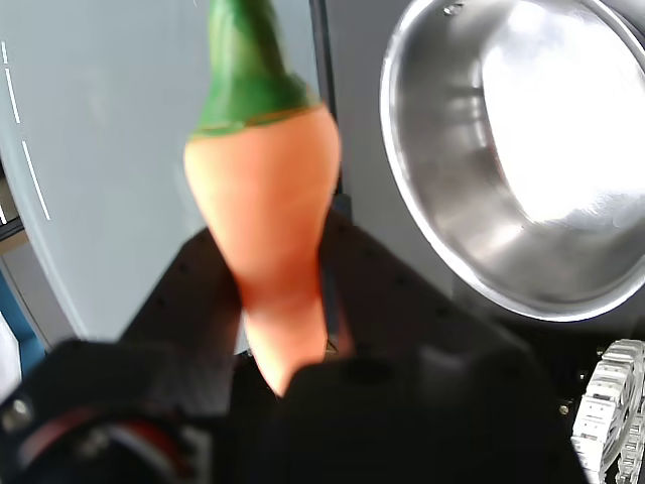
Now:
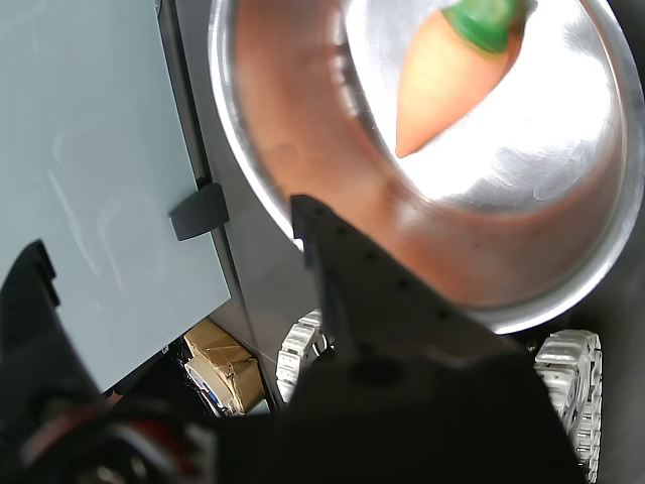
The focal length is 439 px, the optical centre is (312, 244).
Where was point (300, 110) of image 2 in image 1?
[444, 136]
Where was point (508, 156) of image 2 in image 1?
[597, 191]
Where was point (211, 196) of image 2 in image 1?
[340, 204]
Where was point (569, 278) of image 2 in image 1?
[631, 274]
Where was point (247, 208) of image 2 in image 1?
[372, 219]
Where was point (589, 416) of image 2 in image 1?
[637, 428]
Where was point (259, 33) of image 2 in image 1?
[420, 70]
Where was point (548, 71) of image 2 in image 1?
[628, 125]
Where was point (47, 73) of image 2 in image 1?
[208, 69]
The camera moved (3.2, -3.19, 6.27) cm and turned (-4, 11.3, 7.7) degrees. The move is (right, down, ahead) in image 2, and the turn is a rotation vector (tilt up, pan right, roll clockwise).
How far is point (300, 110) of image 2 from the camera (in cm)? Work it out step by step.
Match in image 1: (444, 136)
Lens distortion: too large to triangulate
Depth ≈ 25.8 cm
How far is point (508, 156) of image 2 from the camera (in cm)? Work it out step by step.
Match in image 1: (597, 191)
Lens distortion: too large to triangulate
Depth ≈ 22.9 cm
